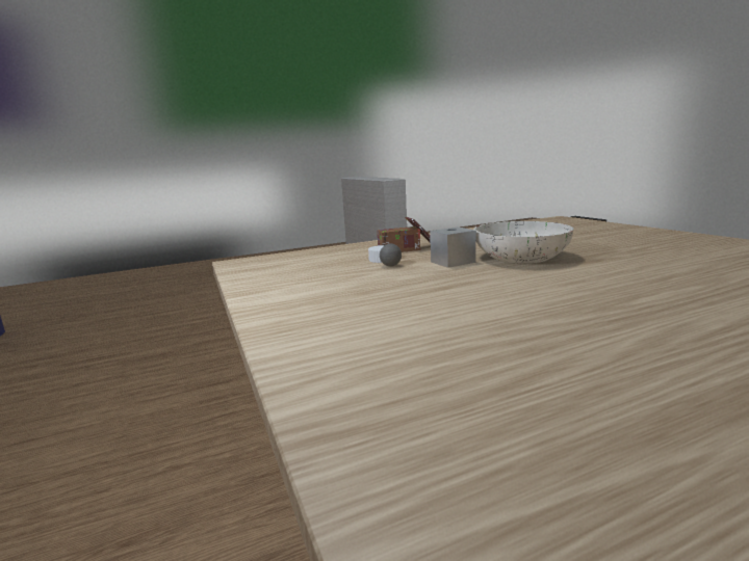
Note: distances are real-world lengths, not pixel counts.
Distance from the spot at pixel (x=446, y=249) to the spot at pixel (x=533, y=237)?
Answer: 14.8 cm.
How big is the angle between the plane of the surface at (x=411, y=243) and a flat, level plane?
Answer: 90 deg.
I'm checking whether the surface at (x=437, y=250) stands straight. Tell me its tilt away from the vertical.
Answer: 0 deg.
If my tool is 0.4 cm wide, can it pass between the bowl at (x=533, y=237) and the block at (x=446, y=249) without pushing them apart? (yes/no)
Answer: Yes.
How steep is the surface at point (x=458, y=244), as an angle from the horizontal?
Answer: 90 deg.
